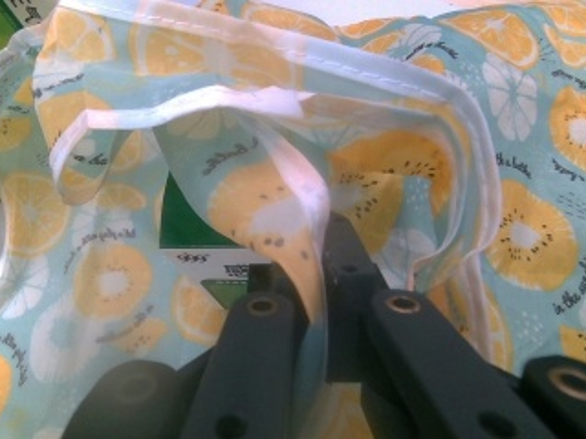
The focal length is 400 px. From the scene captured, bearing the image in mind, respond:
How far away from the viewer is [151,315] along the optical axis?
8.17 inches

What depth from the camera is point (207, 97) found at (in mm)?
86

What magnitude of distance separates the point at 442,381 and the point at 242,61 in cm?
7.8

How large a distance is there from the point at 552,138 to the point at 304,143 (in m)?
0.17

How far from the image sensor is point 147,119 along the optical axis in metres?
0.09

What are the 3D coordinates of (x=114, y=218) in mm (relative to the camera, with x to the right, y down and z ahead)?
(-106, -1, 230)

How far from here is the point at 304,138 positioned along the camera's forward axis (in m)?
0.12

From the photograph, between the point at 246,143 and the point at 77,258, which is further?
the point at 77,258

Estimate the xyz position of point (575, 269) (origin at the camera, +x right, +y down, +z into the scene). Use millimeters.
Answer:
(129, 23, 188)

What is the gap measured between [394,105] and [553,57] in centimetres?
20.4

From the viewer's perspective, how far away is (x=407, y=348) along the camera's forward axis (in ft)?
0.20

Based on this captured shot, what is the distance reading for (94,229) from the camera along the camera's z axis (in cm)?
23.0

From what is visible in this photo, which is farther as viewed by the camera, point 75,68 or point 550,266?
point 550,266

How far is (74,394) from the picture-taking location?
19.3cm

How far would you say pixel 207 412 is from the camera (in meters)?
0.05

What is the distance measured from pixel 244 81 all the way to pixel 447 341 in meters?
0.07
